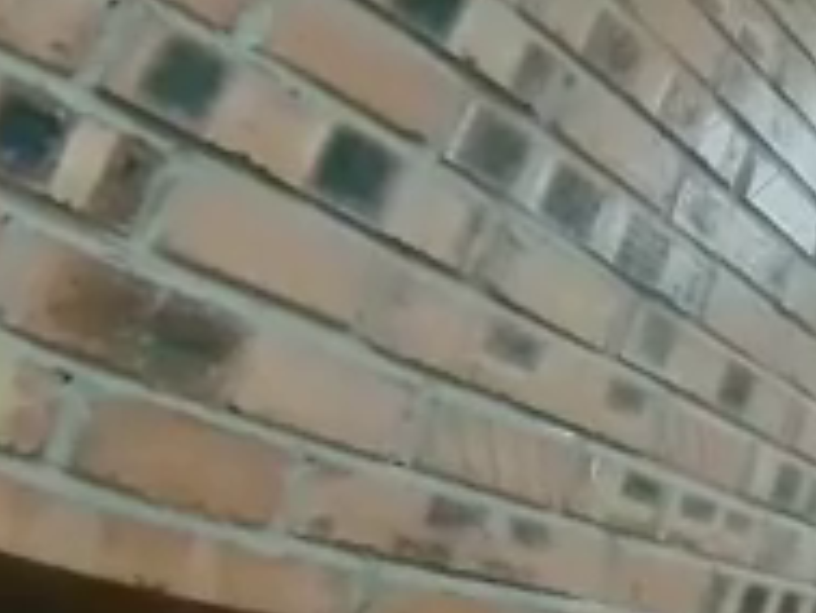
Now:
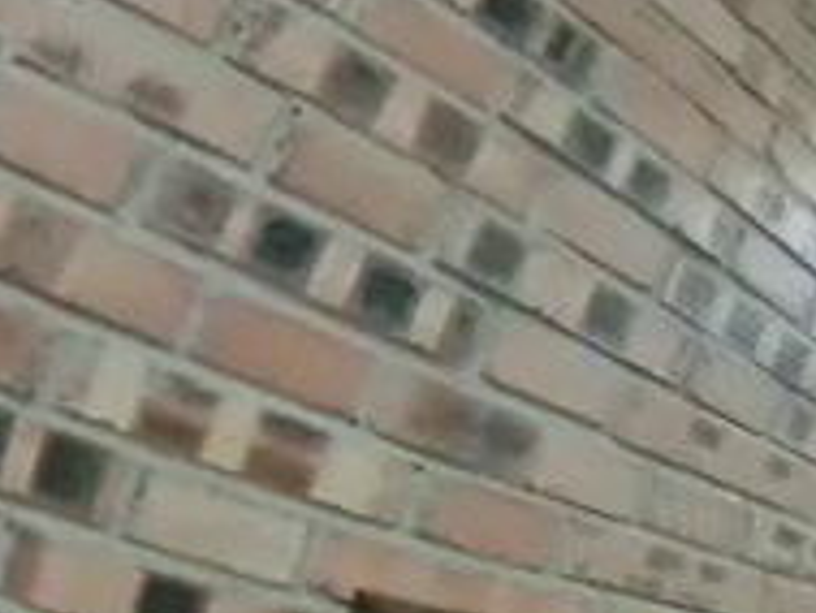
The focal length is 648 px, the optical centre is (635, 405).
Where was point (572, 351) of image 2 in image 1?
[301, 219]
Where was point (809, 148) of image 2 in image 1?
out of view
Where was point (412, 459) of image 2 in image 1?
[57, 365]
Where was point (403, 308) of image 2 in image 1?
[44, 151]
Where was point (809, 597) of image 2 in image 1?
[676, 566]
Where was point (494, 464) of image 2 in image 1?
[177, 374]
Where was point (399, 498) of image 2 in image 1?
[42, 420]
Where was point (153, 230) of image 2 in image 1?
out of view
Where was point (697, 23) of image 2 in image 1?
out of view
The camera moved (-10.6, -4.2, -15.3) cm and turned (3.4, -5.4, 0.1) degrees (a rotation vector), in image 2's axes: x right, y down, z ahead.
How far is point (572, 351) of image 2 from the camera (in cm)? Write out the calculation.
Same point in image 1: (301, 219)
Lens distortion: too large to triangulate
Depth ≈ 50.8 cm
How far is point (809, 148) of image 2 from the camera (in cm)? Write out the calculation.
Same point in image 1: out of view, so can't triangulate
Depth ≈ 64.6 cm
